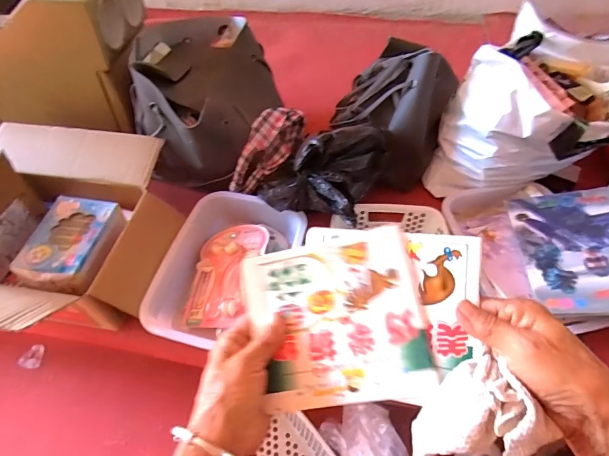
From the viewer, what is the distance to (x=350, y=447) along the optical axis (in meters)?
0.67

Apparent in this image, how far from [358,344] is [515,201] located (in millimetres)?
539

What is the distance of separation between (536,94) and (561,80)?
118 millimetres

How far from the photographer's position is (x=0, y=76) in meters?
0.81

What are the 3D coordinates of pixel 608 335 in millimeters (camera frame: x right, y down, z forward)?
(520, 184, 675)

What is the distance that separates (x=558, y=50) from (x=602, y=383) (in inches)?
26.66

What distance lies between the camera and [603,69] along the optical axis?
690mm

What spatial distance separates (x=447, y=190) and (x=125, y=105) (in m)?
0.69

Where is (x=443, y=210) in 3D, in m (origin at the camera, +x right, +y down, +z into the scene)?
(0.253, -0.031, 0.713)

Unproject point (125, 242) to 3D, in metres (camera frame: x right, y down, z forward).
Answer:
(-0.294, 0.024, 0.639)

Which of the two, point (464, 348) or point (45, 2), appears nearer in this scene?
point (464, 348)

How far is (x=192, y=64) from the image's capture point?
0.82m

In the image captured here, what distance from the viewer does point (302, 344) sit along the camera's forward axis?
1.082 feet

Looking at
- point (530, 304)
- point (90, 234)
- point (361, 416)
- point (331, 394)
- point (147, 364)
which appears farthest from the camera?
point (147, 364)

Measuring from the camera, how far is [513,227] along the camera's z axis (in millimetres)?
685

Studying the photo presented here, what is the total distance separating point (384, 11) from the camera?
1384 millimetres

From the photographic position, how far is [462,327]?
29.3 cm

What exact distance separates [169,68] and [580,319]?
831 mm

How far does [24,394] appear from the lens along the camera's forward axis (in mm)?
769

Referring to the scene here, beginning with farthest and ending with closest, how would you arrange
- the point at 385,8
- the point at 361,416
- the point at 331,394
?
the point at 385,8 → the point at 361,416 → the point at 331,394

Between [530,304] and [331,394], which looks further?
[331,394]

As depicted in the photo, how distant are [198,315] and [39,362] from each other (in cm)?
43.6
